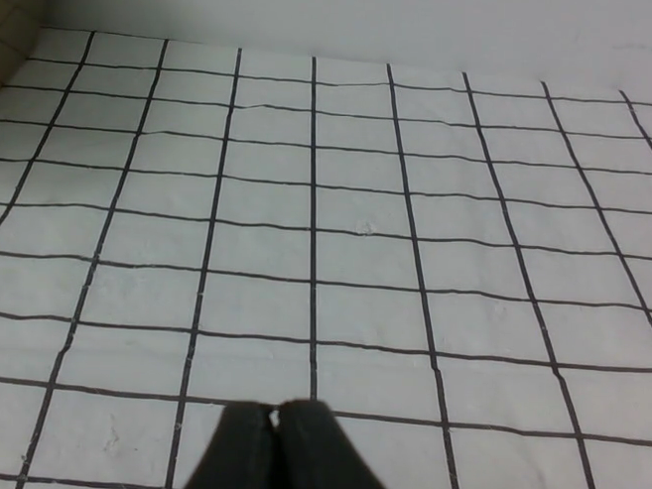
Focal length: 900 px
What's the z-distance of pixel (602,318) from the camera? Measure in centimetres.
It's roughly 39.6 cm from the lens.
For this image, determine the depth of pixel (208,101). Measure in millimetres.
Its depth is about 519 mm.
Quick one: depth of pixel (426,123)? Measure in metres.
Roughly 0.524 m.
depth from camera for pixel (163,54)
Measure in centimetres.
It's 56.4 cm away.
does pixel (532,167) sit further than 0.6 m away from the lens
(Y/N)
N
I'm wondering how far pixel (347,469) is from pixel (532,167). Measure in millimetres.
I'd say 421 mm.
